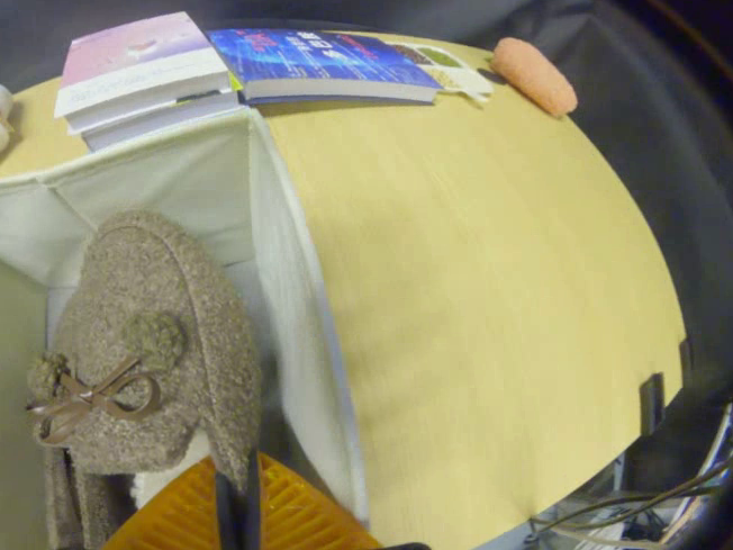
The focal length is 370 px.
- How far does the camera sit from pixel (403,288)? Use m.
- Estimated at 0.319 m.
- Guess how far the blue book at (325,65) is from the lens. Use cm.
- Somewhere near 35.1 cm.
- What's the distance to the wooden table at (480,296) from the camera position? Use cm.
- The camera is 34.0 cm from the wooden table at (480,296).
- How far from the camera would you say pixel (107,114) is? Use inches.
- Roughly 9.3 in.
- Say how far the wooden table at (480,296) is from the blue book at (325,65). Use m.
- That's roughly 0.315 m.
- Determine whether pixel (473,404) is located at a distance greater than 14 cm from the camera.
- yes
